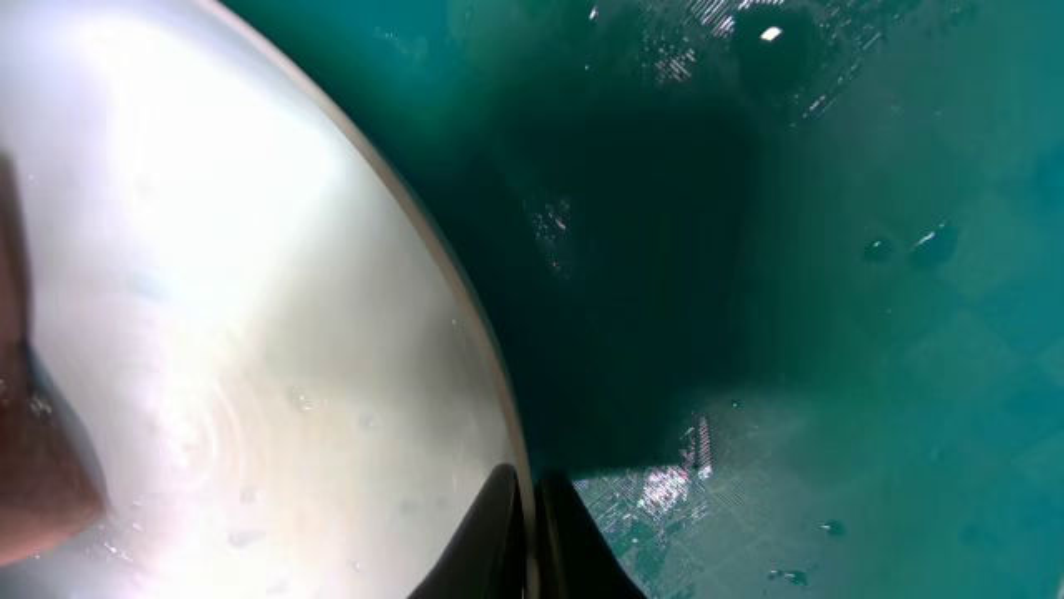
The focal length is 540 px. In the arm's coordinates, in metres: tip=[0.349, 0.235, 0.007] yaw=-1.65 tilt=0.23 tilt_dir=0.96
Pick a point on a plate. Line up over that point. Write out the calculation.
Plate: at (218, 285)
Going straight down, the gripper lands at: (535, 467)
Gap right in the picture ≈ -0.061 m
Gap up in the picture ≈ 0.033 m
Picture right, in the arm's axes = (cos(yaw), sin(yaw)) = (cos(-1.65), sin(-1.65)) = (-0.079, -0.997)
Picture up, in the arm's axes = (-sin(yaw), cos(yaw)) = (0.997, -0.079)
Move = gap right × picture right + gap up × picture up = -0.061 × (-0.079, -0.997) + 0.033 × (0.997, -0.079) = (0.038, 0.058) m
Goal = tip + move = (0.349, 0.235) + (0.038, 0.058) = (0.387, 0.293) m
Distance to move = √(0.038² + 0.058²) = 0.069 m
Lined up before moving (within 0.02 m)? 0.069 ≥ 0.02, so no
